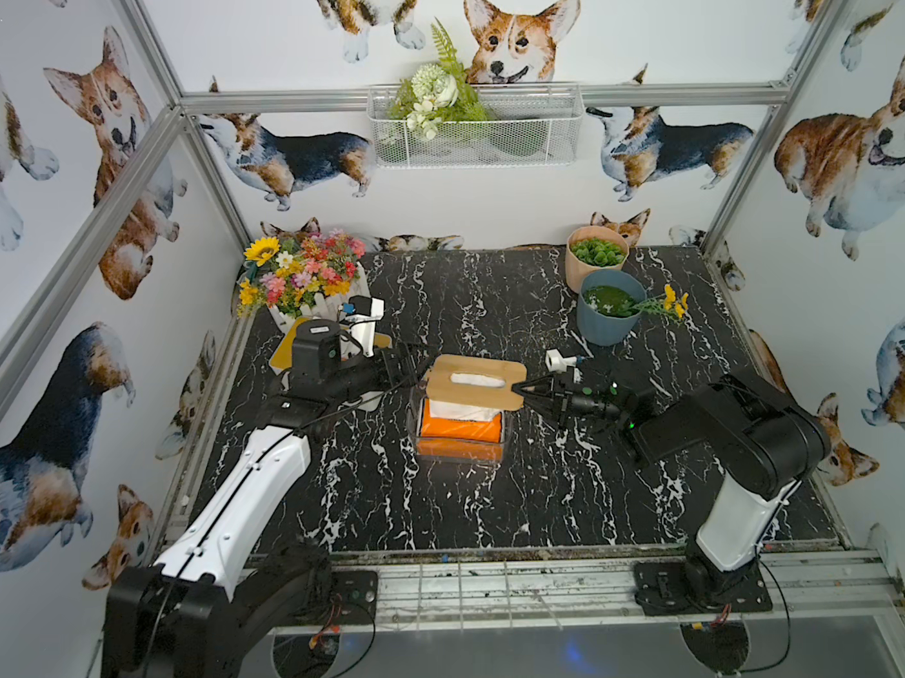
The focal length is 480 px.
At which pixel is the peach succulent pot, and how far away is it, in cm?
(587, 249), 106.9 cm
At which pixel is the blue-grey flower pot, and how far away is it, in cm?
(606, 311), 103.1 cm
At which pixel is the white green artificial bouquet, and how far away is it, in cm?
(435, 93), 80.1 cm
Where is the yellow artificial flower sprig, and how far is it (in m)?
(666, 304), 0.933 m
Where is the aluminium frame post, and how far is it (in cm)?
(787, 93), 93.5 cm
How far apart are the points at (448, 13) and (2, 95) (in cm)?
64.9
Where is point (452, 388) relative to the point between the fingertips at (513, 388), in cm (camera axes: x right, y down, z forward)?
-10.6, 0.0, 0.5
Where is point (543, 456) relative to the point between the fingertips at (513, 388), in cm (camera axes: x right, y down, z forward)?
6.2, 13.7, 5.6
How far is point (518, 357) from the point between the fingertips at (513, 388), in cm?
19.9
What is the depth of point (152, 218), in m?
0.872
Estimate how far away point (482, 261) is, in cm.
122.8
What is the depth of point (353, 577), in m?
0.773
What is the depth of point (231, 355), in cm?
107.4
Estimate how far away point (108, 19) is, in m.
0.794
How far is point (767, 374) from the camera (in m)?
1.063
